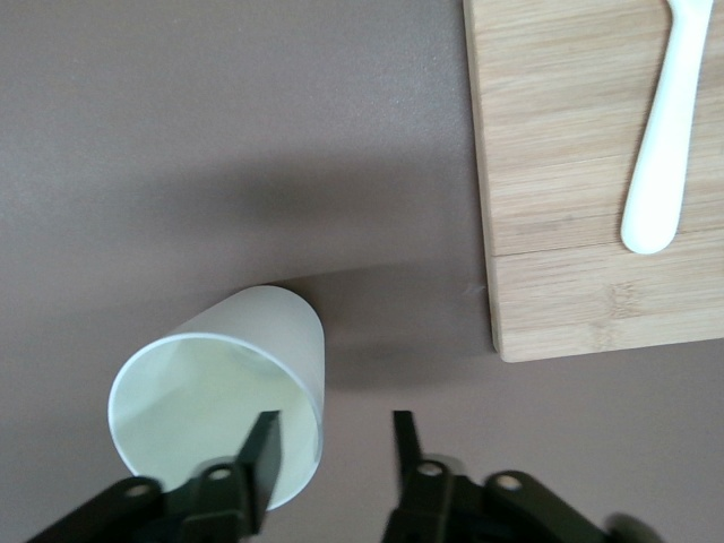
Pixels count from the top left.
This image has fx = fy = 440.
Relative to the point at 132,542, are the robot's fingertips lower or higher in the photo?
higher
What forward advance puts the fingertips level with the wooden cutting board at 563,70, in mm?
29
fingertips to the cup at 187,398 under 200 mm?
yes
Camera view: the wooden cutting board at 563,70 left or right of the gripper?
right
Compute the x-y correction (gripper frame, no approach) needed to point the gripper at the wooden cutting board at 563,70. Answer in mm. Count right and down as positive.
(93, -140)
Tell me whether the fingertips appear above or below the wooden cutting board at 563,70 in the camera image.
below
